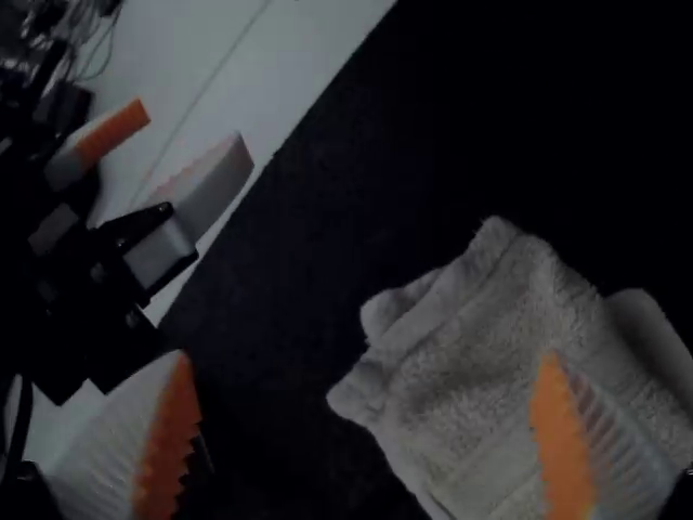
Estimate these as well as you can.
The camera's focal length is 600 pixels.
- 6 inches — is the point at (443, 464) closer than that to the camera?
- No.
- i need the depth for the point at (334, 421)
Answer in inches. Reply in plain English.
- The camera sees the point at (334, 421) at a depth of 12.6 inches.
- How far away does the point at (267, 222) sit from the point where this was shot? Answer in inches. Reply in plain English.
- The point at (267, 222) is at a depth of 15.9 inches.
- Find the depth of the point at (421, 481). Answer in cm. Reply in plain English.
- The point at (421, 481) lies at roughly 20.7 centimetres from the camera.
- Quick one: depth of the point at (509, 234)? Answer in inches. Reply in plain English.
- The z-distance from the camera to the point at (509, 234) is 8.2 inches.
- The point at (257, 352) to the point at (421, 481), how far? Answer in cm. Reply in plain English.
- distance from the point at (257, 352) to the point at (421, 481) is roughly 19.2 centimetres
